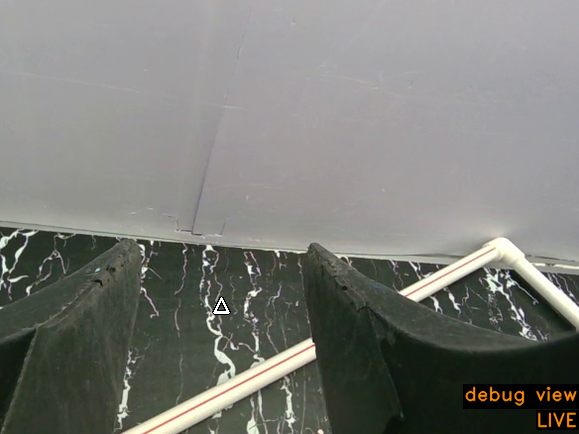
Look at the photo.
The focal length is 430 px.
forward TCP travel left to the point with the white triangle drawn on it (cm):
17.6
